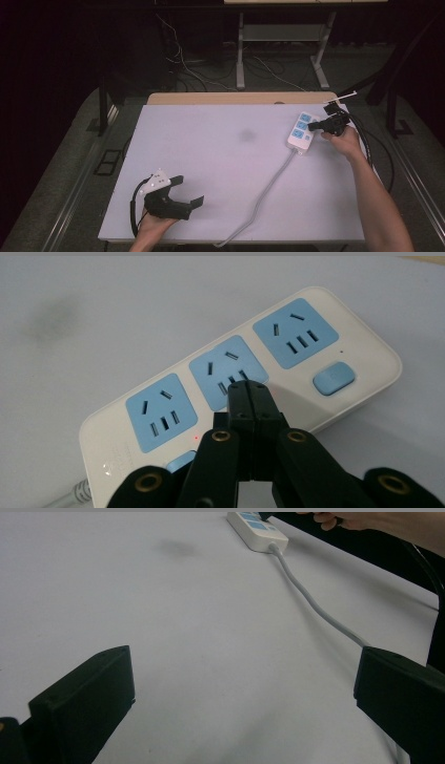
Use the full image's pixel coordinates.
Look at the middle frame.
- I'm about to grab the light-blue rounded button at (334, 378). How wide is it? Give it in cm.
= 1.2
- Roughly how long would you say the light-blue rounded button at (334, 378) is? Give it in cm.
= 1.9
